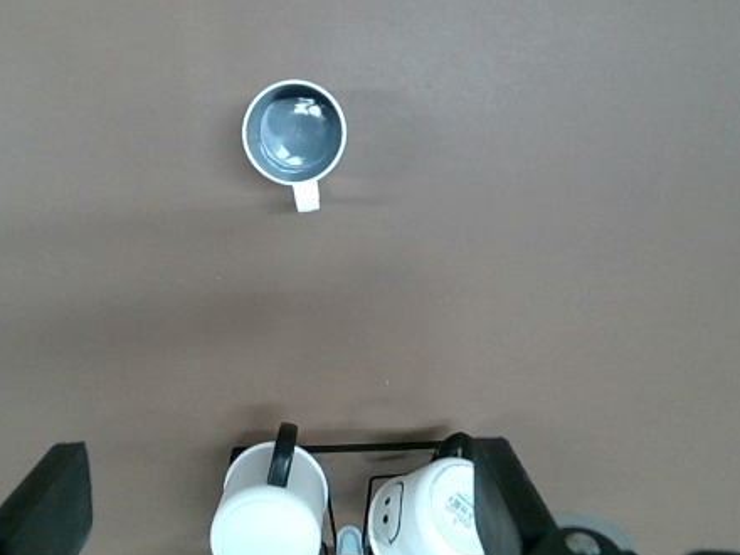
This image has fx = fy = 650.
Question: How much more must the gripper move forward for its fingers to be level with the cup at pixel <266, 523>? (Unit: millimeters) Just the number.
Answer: 308

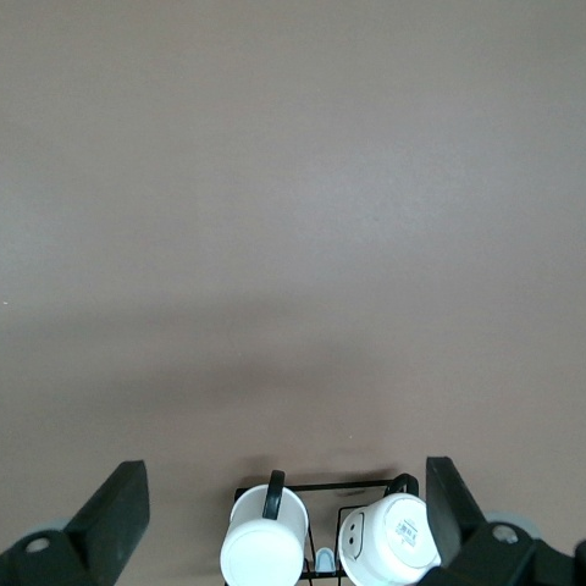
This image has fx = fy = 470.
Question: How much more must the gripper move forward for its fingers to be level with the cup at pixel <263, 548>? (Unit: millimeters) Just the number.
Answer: 287

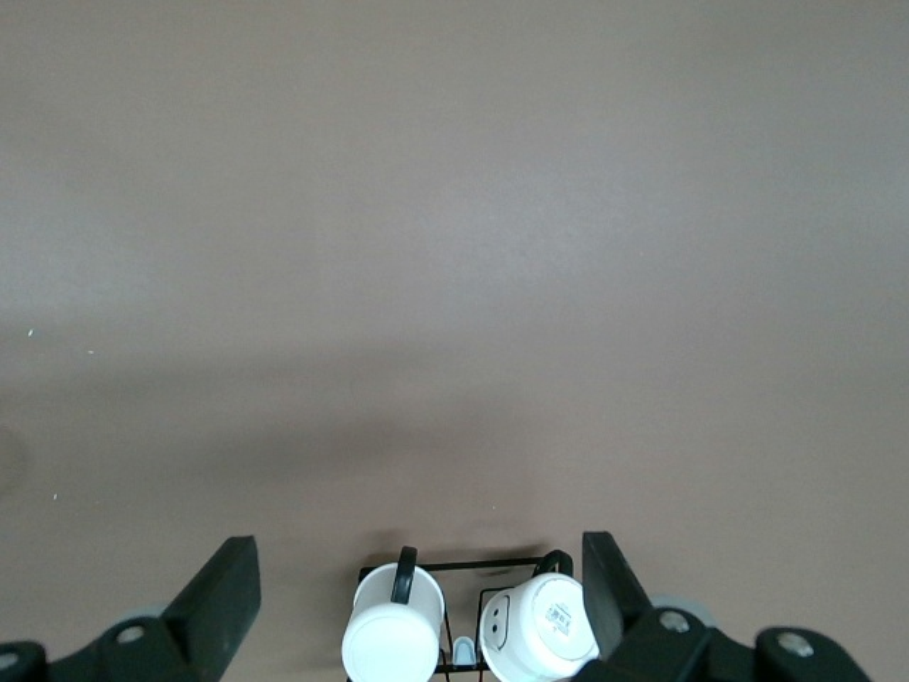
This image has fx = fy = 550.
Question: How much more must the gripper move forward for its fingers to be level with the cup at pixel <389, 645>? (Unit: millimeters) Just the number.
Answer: 286

